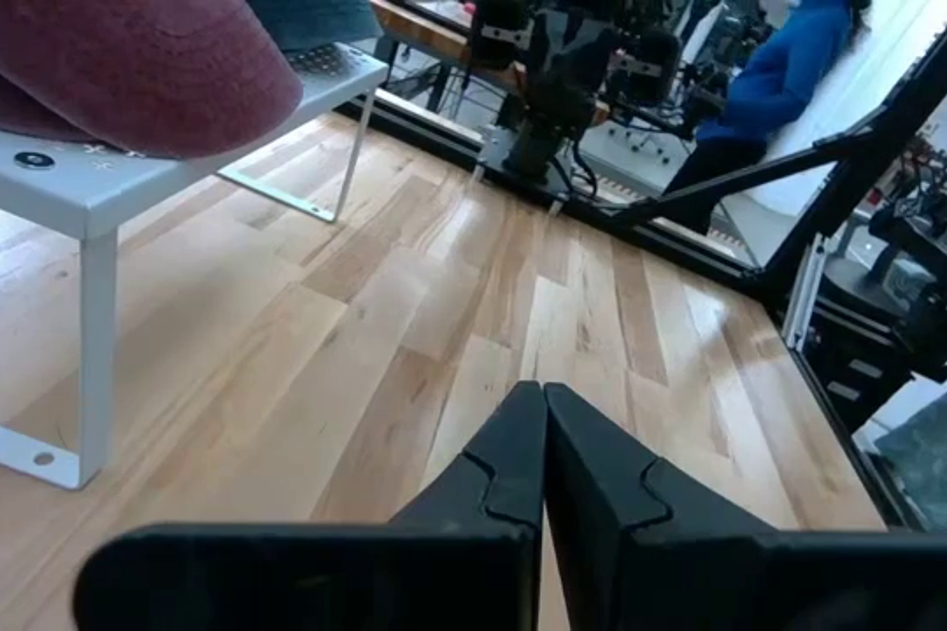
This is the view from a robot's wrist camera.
Determine the lateral and vertical displacement of the end effector required to align it with the maroon cap near 118,70 in the tool frame. A rough figure will do. Answer in a sentence.

Aiming the tool tip at the maroon cap near 118,70 without moving forward requires 13 centimetres left and 7 centimetres up.

Depth reading at the maroon cap near 118,70? A rough figure will do. Answer in a sentence.

From the viewpoint of this photo, the maroon cap near 118,70 is 17 centimetres away.

